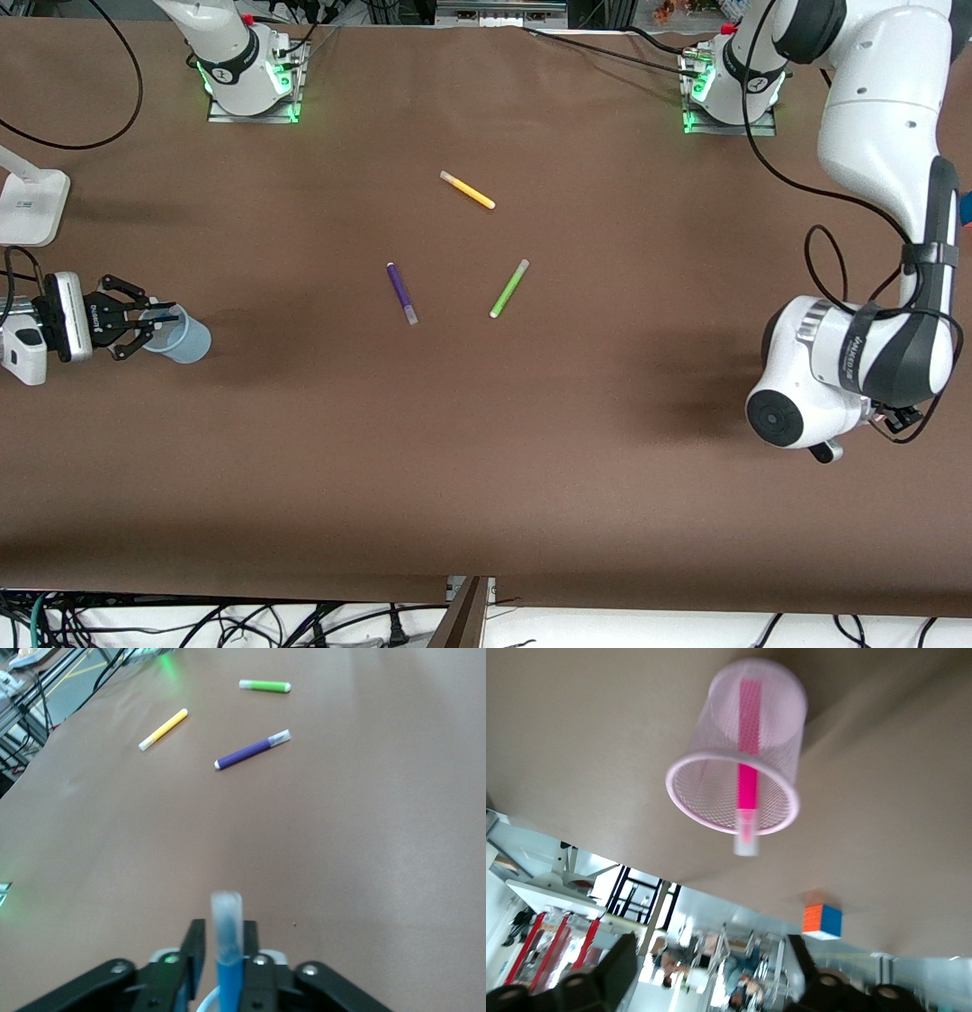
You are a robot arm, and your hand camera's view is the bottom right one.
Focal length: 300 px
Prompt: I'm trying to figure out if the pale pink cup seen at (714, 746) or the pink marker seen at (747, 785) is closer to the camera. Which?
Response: The pale pink cup, it seems.

